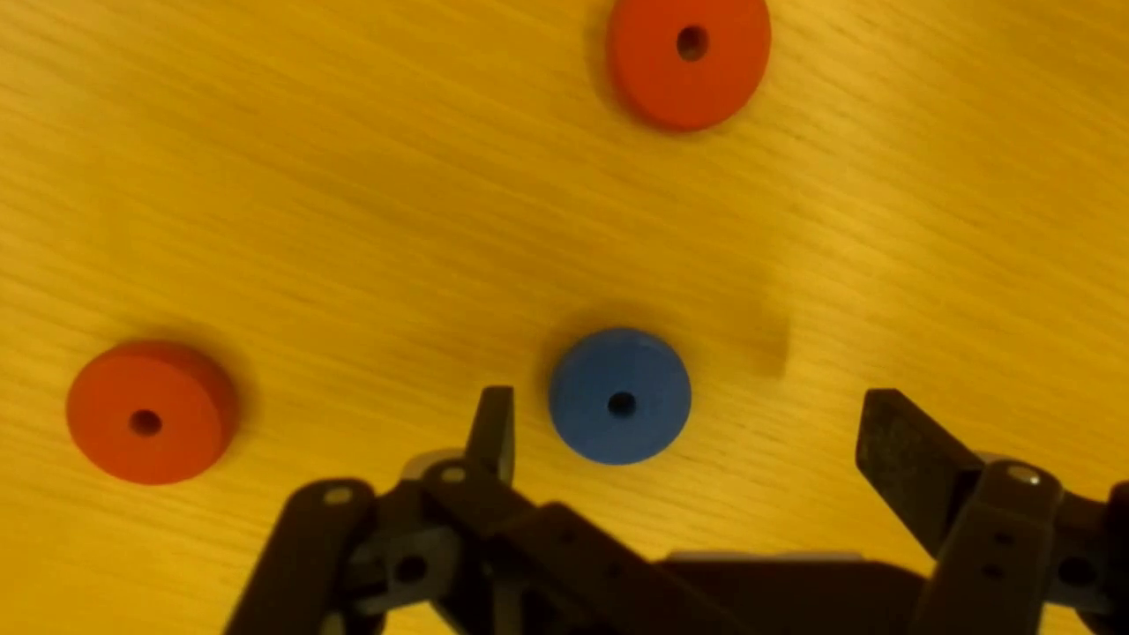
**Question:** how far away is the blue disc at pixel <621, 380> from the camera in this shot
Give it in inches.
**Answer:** approximately 6.6 inches

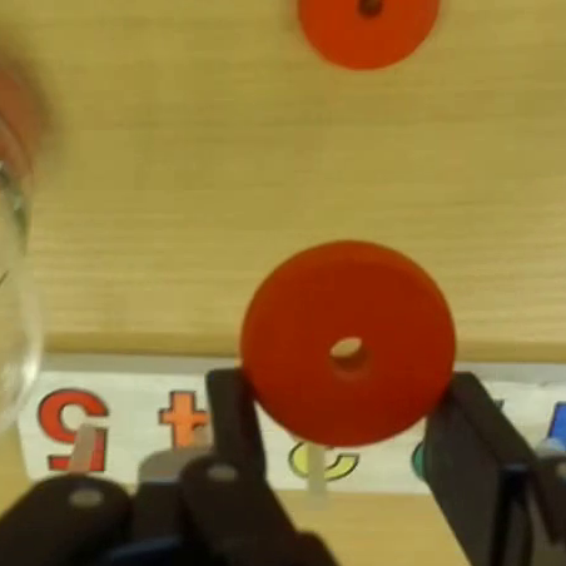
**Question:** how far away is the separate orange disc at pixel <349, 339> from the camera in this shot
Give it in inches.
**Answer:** approximately 6.3 inches

